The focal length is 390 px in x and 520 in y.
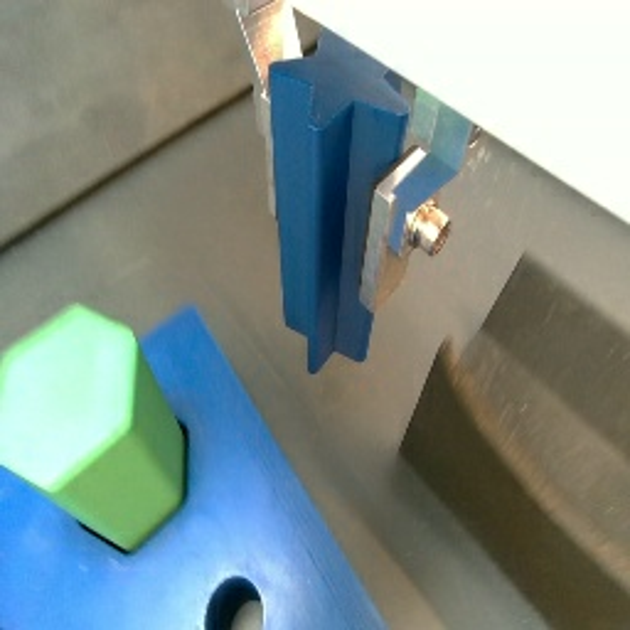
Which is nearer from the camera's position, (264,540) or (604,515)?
(264,540)

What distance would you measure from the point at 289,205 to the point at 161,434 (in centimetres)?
7.1

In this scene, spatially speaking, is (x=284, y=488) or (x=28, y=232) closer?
(x=284, y=488)

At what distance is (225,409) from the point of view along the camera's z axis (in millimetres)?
156

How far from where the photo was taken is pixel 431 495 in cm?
19.1

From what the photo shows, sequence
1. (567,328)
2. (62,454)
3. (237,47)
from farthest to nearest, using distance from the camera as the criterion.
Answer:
(237,47) > (567,328) > (62,454)

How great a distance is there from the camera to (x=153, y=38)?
0.970 ft

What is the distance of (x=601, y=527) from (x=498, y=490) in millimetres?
71

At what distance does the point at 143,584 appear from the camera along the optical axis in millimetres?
129

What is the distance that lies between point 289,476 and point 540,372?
151 mm

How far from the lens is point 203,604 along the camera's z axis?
0.413 feet

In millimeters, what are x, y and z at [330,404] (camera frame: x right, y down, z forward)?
(13, 36, 212)

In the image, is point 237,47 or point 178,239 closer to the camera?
point 178,239

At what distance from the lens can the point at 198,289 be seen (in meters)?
0.247

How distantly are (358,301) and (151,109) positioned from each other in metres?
0.233

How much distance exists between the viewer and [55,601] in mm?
126

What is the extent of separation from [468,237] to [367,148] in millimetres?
177

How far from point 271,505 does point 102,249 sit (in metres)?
0.197

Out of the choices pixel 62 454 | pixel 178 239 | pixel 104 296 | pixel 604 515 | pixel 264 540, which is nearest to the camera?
pixel 62 454

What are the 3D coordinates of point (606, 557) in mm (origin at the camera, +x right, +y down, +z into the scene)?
(98, 59, 126)

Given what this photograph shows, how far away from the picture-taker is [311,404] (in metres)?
0.212

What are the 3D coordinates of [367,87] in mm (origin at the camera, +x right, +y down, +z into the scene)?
(18, -53, 117)

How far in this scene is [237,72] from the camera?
33.3 cm
